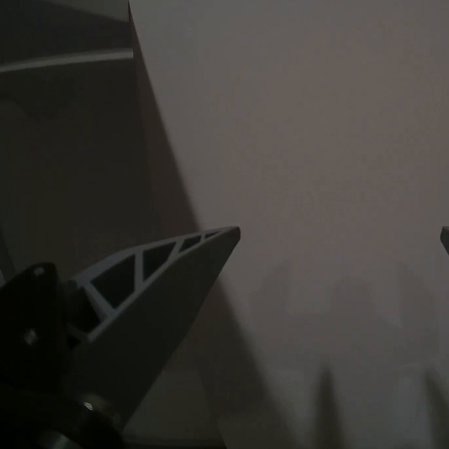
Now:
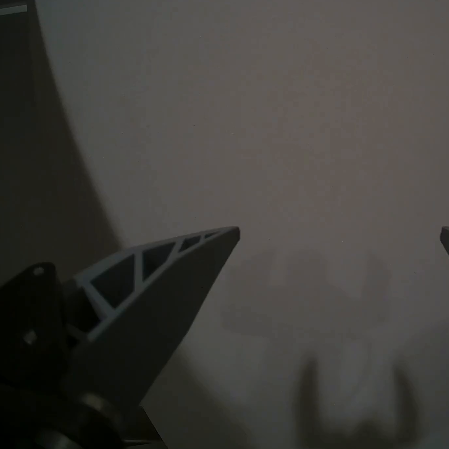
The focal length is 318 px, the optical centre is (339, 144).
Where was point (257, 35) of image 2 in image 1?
[373, 95]
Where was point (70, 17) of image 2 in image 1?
[189, 82]
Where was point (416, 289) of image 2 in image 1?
out of view
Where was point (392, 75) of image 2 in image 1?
out of view
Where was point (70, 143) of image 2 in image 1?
[189, 206]
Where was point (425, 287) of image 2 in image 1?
out of view
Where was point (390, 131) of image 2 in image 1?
out of view
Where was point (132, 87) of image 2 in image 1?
[254, 151]
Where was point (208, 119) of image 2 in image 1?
[326, 178]
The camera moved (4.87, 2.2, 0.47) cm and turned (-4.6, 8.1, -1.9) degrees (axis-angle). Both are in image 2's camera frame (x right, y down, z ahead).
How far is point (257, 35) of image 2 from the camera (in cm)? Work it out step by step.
Match in image 1: (373, 95)
Lens distortion: small
With the camera's turn undone = (373, 95) rotated by (4.6, -8.1, 1.9) degrees = (330, 69)
Shift in x = 330 - 257 = 73 px
Pixels from centre = 330 - 339 = -9 px
Depth = (focal length * move right - pixels from centre * move ahead) / shift = (318 * 4.87 - (-9) * 0.47) / 73 = (1548.66 - (-4.23)) / 73 = 1552.89 / 73 = 21.3 cm
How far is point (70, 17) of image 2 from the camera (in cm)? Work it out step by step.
Match in image 1: (189, 82)
Lens distortion: too large to triangulate
Estimated depth ~ 16.9 cm
